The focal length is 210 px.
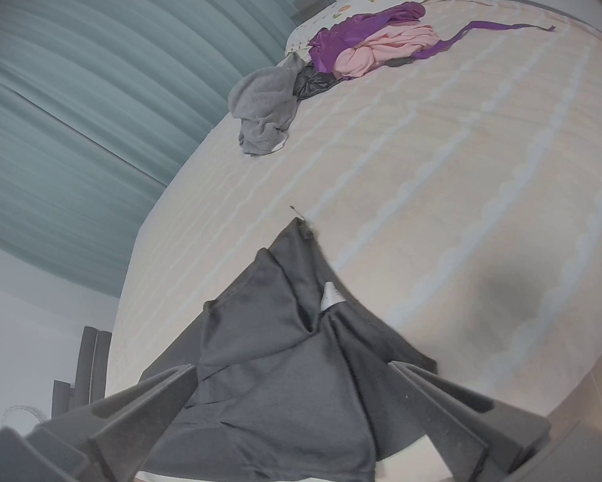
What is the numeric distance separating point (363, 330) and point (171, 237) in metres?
0.627

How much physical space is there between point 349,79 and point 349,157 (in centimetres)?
25.8

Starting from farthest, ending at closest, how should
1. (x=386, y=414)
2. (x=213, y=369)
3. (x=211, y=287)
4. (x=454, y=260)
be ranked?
(x=211, y=287)
(x=213, y=369)
(x=454, y=260)
(x=386, y=414)

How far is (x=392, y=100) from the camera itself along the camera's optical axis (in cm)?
26.4

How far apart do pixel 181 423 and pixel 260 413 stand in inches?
6.71

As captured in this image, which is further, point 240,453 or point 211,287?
point 211,287

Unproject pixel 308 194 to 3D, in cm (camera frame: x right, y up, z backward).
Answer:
(1.0, 6.1, -27.3)

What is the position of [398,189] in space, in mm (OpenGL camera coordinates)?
(97, 52, -197)

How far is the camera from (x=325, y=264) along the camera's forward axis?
206mm

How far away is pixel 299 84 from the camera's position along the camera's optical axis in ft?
1.430

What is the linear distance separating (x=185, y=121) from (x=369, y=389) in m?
1.683

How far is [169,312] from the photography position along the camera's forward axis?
368 mm

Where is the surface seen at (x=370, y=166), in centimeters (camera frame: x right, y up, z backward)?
(8.1, 8.6, -23.2)

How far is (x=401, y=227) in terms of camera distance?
0.177m

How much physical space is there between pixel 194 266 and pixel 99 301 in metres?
2.530

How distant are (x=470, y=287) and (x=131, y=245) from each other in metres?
2.273

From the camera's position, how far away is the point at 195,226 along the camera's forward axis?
474 mm

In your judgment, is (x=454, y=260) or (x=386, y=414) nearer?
(x=386, y=414)

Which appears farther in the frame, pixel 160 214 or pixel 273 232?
pixel 160 214

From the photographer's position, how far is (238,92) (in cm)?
40.6

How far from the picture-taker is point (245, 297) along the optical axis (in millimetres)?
238

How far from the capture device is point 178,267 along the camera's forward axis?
1.418 feet

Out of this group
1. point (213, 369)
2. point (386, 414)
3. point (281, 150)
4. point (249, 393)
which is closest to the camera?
point (386, 414)
